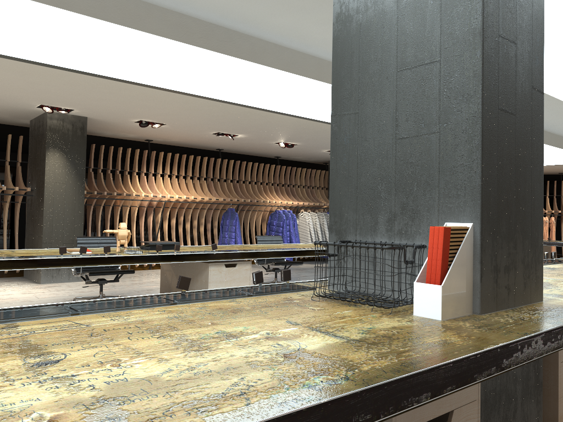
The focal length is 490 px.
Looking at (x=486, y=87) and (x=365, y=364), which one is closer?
(x=365, y=364)

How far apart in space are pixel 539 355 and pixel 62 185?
25.5ft

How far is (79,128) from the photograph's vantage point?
8.18 metres

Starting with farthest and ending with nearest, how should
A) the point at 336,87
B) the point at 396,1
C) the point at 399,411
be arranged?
1. the point at 336,87
2. the point at 396,1
3. the point at 399,411

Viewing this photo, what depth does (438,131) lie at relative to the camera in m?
2.22

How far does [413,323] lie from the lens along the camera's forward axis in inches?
72.0

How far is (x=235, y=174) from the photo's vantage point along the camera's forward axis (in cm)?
1189

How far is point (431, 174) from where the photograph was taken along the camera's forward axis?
2.23 m

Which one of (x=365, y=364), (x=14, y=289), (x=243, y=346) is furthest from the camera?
(x=14, y=289)

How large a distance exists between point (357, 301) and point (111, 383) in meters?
1.28

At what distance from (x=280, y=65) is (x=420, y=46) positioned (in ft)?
8.10

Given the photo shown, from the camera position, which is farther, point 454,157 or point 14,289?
point 14,289

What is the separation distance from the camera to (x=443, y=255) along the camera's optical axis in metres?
1.94

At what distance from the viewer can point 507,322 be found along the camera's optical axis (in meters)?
1.90

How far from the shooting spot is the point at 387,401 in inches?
45.1

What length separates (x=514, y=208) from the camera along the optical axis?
2248 millimetres

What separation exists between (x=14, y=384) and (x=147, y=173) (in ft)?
54.8

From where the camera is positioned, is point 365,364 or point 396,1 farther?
point 396,1

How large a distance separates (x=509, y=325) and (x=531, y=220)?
0.72m

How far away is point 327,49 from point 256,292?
3009 mm

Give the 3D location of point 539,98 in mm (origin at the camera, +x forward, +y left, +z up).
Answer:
(2437, -1291, 523)

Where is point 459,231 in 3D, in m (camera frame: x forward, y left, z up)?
(2.01, -0.73, -0.12)

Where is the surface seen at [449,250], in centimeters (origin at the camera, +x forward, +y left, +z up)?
(197, -68, -19)
